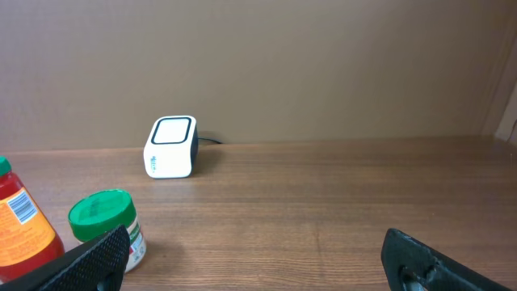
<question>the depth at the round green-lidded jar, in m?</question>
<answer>0.288m</answer>
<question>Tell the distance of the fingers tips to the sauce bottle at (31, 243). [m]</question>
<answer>0.306m</answer>
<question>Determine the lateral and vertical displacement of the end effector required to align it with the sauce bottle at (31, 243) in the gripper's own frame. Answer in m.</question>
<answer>Left by 0.238m / down by 0.138m</answer>
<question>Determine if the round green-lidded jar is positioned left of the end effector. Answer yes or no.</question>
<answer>Yes</answer>
